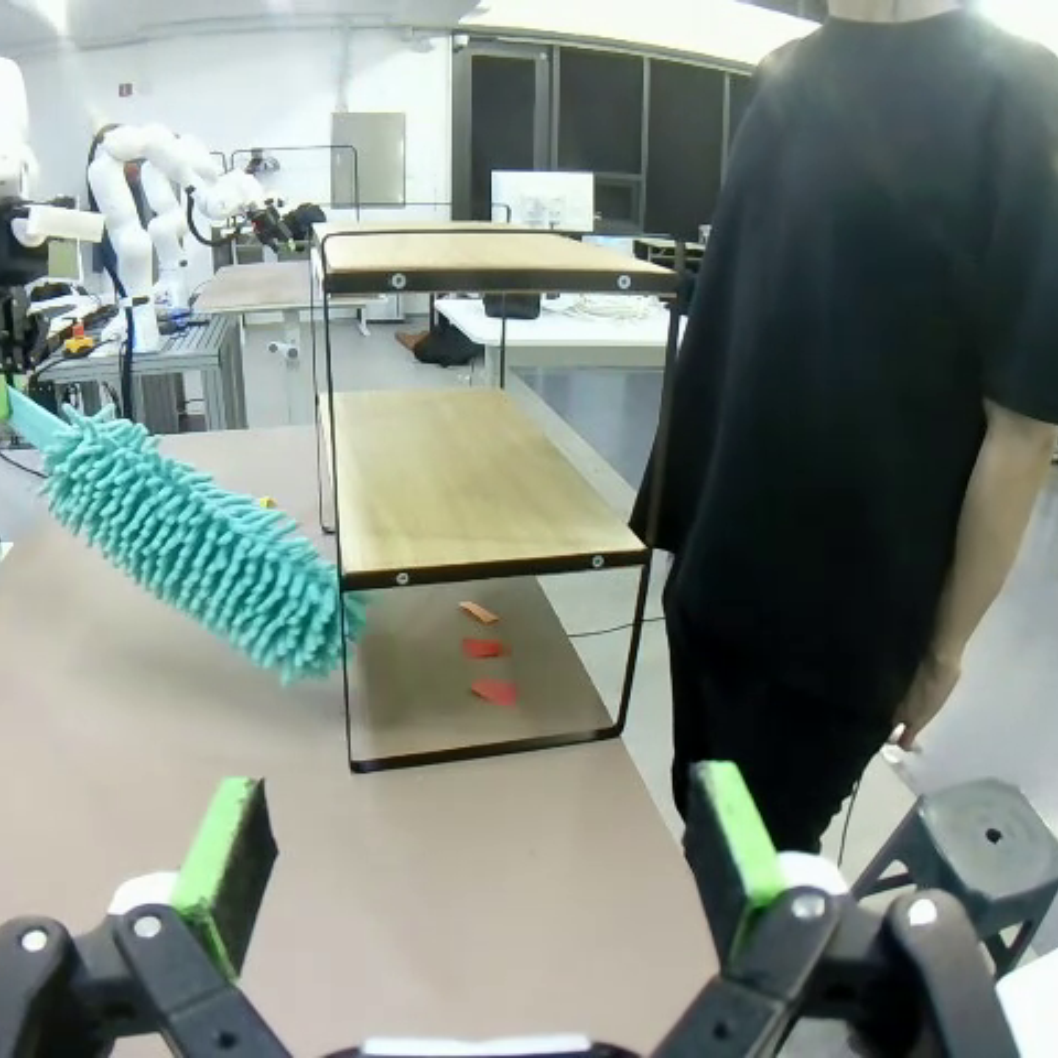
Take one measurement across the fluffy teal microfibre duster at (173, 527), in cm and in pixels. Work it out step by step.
Real size ≈ 9.1 cm
Opposite edges: (138, 580), (208, 476)
Apparent size = √((208 − 138)² + (580 − 476)²) = 125 px
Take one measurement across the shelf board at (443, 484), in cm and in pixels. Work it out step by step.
Real size ≈ 18.8 cm
Opposite edges: (339, 491), (583, 476)
Apparent size = √((583 − 339)² + (491 − 476)²) = 244 px
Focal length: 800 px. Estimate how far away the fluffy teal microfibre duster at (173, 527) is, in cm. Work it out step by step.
Distance from the camera = focal length × real size ÷ apparent size = 800 × 9.1 ÷ 125 = 58.2 cm
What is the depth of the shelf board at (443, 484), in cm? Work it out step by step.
Distance from the camera = focal length × real size ÷ apparent size = 800 × 18.8 ÷ 244 = 61.6 cm
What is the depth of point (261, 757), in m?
0.57
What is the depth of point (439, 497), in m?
0.58
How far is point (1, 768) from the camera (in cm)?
56.2
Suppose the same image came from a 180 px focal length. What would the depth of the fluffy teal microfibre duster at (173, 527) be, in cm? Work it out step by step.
Distance from the camera = focal length × real size ÷ apparent size = 180 × 9.1 ÷ 125 = 13.1 cm
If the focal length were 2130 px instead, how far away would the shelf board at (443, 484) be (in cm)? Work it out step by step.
Distance from the camera = focal length × real size ÷ apparent size = 2130 × 18.8 ÷ 244 = 164.1 cm
